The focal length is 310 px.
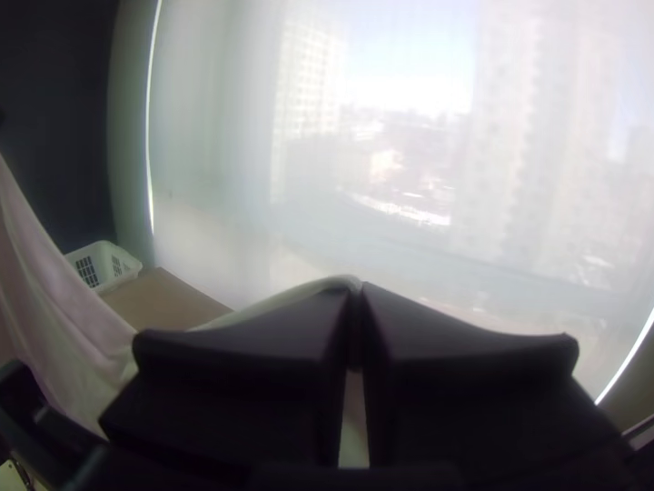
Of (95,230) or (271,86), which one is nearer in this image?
(271,86)

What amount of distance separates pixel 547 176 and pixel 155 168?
1.39 meters

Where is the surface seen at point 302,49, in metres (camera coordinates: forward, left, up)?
(0.713, 0.076, 0.516)

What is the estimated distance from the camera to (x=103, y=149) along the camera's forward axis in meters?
1.41

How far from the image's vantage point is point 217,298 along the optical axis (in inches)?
47.86

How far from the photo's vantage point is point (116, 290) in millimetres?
832

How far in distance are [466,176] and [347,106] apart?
13.18 inches

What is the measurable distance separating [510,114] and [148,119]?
1.34 metres

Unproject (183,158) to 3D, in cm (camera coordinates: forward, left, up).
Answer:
(106.8, 55.6, 31.2)

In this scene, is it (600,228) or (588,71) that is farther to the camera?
(600,228)

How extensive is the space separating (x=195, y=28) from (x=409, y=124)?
0.87 metres

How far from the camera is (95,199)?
1.46 metres

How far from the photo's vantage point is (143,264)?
1.50 m

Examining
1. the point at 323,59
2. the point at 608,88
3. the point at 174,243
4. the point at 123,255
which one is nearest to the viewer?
the point at 608,88

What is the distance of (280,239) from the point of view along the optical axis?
0.96m

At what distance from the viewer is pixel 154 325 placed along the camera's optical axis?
0.73m

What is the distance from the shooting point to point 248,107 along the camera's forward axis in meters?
0.86

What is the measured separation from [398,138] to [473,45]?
0.938 ft

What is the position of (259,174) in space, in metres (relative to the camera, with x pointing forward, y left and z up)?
(0.914, 0.207, 0.211)

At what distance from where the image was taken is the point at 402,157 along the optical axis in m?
0.69

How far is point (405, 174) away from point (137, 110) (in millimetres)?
1242

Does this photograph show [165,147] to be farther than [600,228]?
Yes

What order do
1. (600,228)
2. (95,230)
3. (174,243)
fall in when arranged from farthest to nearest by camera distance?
(95,230), (174,243), (600,228)
